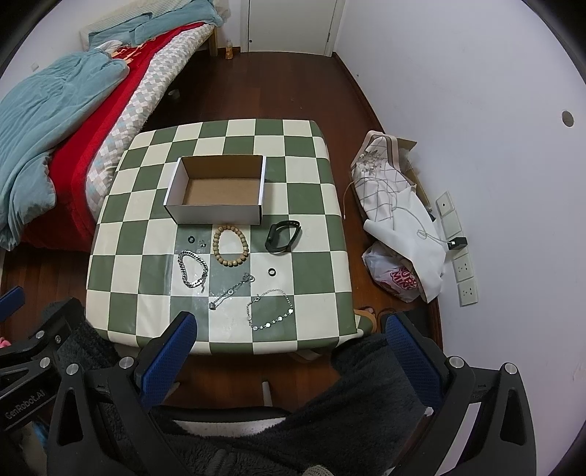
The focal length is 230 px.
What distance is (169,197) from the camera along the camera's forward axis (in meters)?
0.370

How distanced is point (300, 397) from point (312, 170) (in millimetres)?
762

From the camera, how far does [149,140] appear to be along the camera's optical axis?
0.502 metres

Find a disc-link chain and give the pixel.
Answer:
(271, 309)

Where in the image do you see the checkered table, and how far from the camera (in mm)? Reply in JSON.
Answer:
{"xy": [311, 175], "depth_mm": 500}

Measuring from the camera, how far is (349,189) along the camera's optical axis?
1064mm

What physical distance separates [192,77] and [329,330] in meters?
2.090

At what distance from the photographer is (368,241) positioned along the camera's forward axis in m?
0.966

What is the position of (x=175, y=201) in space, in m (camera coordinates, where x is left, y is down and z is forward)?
(0.230, -0.093, 0.399)

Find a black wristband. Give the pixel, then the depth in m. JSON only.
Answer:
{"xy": [282, 237], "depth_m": 0.438}

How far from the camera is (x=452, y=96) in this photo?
0.573 m

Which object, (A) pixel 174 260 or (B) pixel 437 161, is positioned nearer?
(A) pixel 174 260

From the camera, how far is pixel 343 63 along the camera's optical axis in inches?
61.50

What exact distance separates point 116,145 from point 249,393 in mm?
956

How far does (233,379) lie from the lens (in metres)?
0.703

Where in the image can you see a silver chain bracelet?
(192, 268)

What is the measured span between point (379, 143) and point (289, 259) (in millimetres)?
680

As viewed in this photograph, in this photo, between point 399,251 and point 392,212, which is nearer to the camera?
point 399,251

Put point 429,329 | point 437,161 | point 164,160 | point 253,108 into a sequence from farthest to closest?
point 253,108, point 429,329, point 437,161, point 164,160

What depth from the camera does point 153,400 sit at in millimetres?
58

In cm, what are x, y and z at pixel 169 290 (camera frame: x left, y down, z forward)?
(22.8, 7.7, 37.4)

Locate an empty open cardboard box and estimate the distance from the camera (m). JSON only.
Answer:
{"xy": [220, 190], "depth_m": 0.459}

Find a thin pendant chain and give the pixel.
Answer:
[232, 289]
